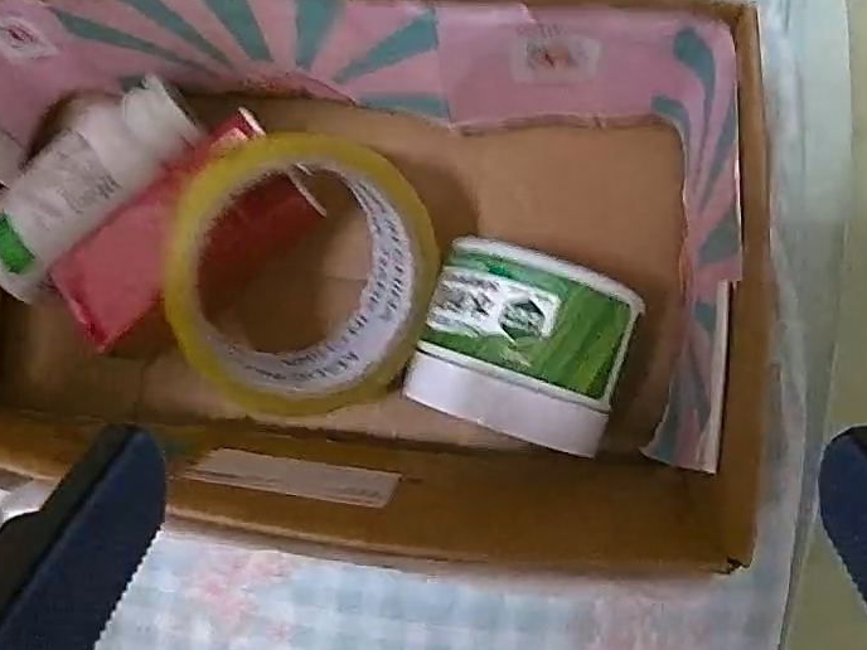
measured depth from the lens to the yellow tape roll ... 299mm
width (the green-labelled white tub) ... 64mm
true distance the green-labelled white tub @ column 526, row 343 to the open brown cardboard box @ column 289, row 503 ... 84mm
